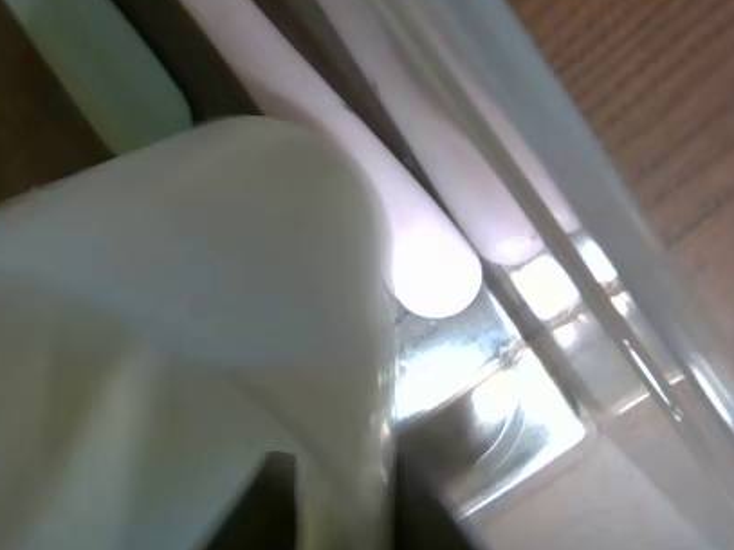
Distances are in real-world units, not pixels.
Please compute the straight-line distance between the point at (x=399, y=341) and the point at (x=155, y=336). Around 2.5 in.
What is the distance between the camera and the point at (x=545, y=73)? Around 5.5 in.
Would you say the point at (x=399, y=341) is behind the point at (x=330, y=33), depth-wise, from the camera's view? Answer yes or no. Yes.
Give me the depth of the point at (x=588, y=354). Around 6.3 in.
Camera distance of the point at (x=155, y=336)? Around 5.5 in.
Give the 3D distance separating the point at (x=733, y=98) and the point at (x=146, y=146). Around 5.5 in.
